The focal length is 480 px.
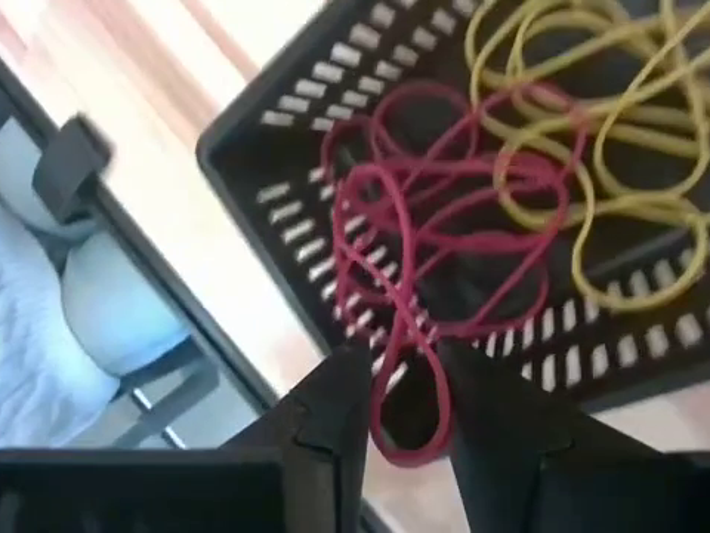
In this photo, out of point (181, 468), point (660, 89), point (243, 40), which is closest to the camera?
point (181, 468)

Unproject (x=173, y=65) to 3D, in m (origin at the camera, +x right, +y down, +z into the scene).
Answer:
(-0.074, -0.082, 0.198)

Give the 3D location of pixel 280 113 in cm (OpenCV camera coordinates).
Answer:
(-2.1, -4.3, 13.5)

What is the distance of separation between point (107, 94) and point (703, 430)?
27.0cm

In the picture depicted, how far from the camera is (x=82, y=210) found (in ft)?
0.841

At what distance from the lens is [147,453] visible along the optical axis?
36mm

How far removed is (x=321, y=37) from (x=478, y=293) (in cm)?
9.8

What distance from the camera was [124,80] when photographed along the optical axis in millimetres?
212

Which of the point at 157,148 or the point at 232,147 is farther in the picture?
the point at 157,148

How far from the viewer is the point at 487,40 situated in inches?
5.48

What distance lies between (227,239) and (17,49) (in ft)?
0.472

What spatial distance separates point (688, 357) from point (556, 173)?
6.2 cm

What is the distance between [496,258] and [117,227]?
0.189 m

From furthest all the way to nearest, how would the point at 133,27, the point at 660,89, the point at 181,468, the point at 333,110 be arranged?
the point at 133,27, the point at 333,110, the point at 660,89, the point at 181,468

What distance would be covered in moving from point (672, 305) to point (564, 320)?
0.101 feet

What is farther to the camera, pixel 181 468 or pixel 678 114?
pixel 678 114

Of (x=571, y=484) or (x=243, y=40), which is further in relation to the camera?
(x=243, y=40)

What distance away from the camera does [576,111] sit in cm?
13.3

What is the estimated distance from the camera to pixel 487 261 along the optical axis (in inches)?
6.41

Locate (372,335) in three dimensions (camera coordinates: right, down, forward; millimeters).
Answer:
(5, 22, 153)

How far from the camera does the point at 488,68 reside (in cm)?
14.2

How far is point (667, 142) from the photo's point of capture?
12.7 centimetres

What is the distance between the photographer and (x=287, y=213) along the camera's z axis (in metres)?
0.149
